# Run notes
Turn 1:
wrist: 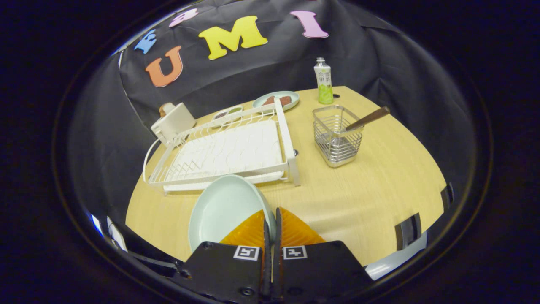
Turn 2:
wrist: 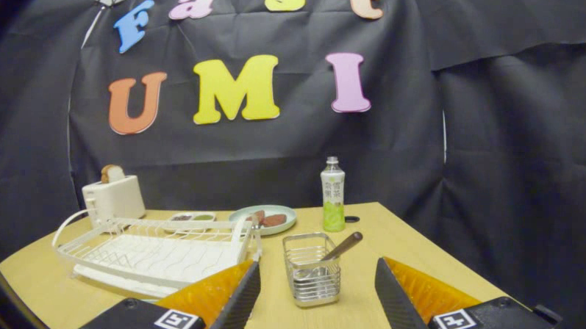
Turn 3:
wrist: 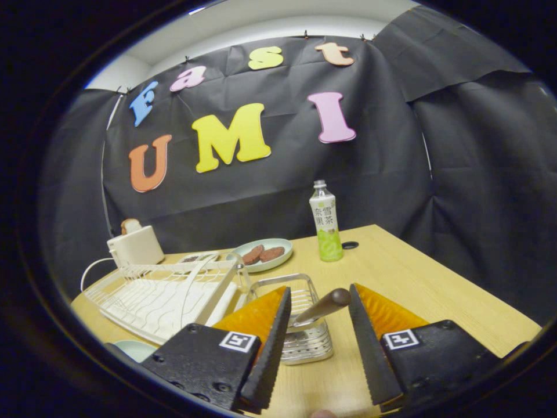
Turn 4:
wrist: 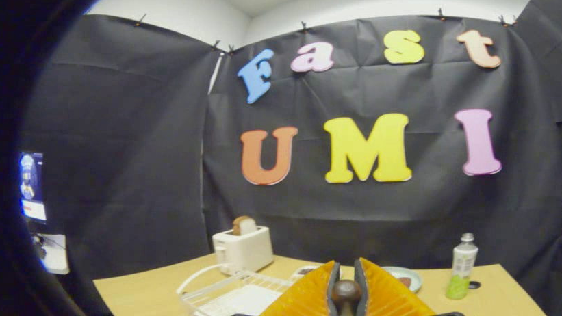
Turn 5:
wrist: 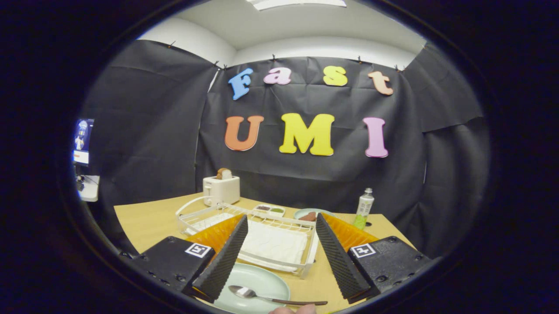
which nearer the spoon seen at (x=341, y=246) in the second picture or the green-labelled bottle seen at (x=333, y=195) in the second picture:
the spoon
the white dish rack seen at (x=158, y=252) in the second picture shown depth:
42 centimetres
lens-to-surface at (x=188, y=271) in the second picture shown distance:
36 centimetres
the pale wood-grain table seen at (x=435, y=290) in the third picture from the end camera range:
19 centimetres
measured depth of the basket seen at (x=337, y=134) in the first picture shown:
21 centimetres
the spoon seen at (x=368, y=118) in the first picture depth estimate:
17 centimetres
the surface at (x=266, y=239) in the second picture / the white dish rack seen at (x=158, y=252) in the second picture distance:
27 centimetres
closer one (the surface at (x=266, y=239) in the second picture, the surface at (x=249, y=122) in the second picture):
the surface at (x=266, y=239) in the second picture
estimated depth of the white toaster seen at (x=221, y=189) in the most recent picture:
62 centimetres
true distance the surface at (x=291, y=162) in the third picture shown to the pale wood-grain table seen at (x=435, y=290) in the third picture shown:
69 centimetres
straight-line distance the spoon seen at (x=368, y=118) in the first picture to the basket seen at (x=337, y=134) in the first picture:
6 centimetres
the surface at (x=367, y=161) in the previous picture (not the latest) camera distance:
82 centimetres
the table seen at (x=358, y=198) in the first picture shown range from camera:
19 centimetres
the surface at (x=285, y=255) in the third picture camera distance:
45 centimetres
